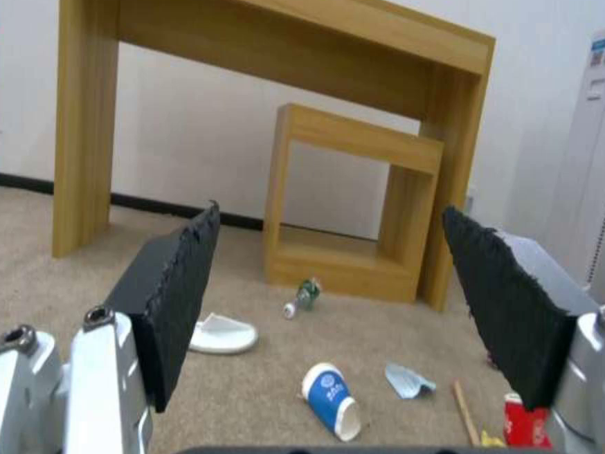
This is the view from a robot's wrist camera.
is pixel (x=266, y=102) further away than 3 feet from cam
yes

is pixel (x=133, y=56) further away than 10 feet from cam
no

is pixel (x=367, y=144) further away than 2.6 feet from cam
yes

